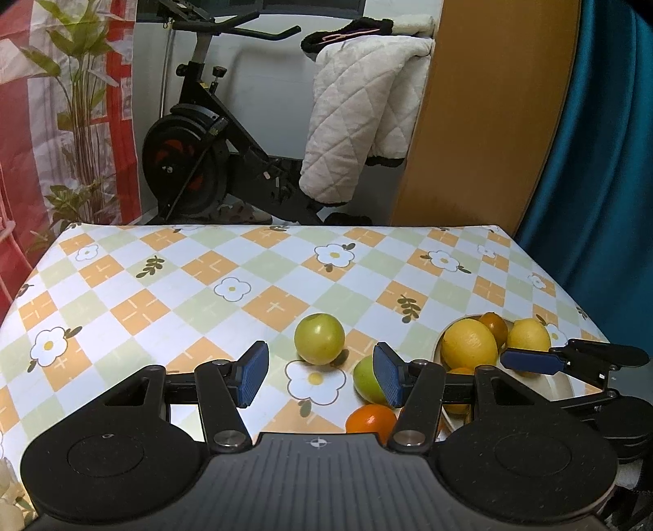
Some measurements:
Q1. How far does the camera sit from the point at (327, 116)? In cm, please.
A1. approximately 71.8 cm

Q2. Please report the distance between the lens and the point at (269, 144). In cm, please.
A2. approximately 126.1 cm

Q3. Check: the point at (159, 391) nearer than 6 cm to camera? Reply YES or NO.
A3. NO

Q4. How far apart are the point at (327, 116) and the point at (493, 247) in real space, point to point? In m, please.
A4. approximately 0.517 m

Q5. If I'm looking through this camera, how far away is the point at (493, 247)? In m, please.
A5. approximately 0.529 m

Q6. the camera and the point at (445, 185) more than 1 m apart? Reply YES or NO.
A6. NO

